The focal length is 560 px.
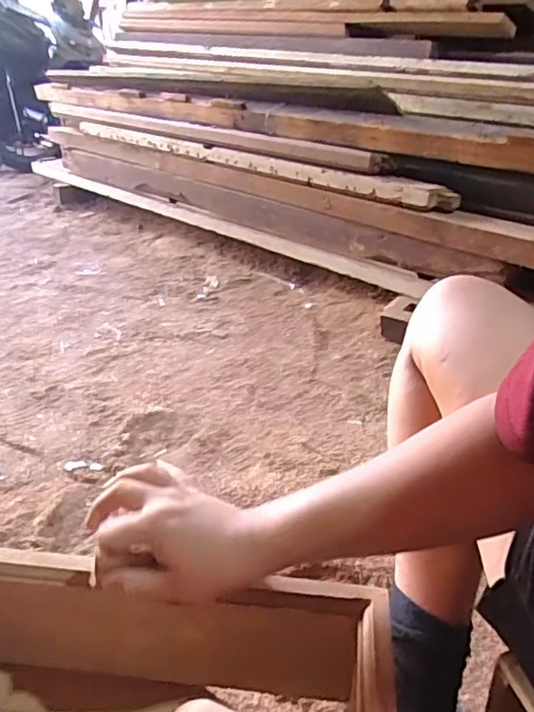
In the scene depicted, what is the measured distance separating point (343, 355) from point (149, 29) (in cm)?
179.7

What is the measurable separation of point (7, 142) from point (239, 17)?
45.48 inches

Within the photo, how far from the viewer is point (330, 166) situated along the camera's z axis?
4.781 feet

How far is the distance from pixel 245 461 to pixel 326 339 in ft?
1.517

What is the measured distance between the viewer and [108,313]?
5.123 feet

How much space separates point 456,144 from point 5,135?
1962 mm

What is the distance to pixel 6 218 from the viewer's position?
2.237 metres

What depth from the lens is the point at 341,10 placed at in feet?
5.873

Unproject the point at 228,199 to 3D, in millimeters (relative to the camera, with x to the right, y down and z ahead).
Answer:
(-121, -504, 1752)

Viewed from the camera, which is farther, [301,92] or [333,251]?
[301,92]

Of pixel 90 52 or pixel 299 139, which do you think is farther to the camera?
pixel 90 52

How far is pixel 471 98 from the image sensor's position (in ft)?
4.995

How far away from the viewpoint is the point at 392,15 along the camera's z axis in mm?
1677

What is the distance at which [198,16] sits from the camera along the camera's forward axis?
2.164 metres

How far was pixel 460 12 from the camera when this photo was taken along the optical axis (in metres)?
1.523

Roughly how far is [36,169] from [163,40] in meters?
0.855

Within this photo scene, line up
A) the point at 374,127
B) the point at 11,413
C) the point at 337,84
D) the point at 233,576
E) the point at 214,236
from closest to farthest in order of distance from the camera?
the point at 233,576 → the point at 11,413 → the point at 374,127 → the point at 337,84 → the point at 214,236

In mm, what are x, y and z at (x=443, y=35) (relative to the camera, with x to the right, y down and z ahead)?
(547, -988, 1614)

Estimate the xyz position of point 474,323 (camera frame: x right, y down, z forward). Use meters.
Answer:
(0.217, -0.035, 0.569)

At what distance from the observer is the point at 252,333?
1.443m

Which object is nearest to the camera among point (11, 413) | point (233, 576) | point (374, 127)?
point (233, 576)

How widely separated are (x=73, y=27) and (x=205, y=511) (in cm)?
239.1
